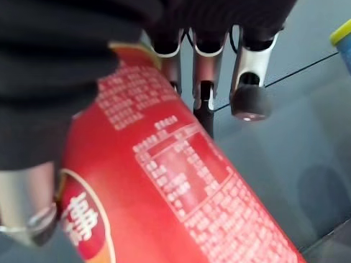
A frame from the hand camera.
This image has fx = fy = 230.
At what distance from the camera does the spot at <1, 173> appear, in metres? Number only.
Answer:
0.060
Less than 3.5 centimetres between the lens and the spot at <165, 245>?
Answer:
Nope.
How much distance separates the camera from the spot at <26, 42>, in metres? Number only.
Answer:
0.044
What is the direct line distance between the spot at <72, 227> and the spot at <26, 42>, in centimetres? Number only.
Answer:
6.5
